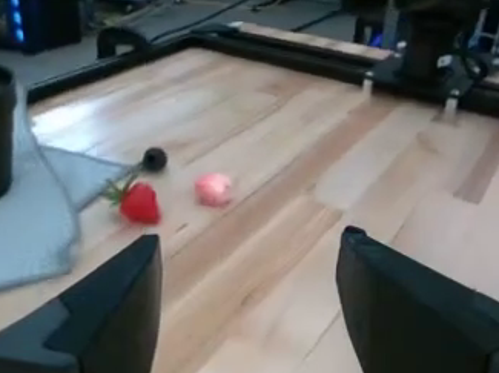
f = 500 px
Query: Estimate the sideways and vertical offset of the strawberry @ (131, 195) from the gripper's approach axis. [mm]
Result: 68 millimetres to the left, then 106 millimetres down
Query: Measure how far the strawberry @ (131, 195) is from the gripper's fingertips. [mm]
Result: about 306 millimetres
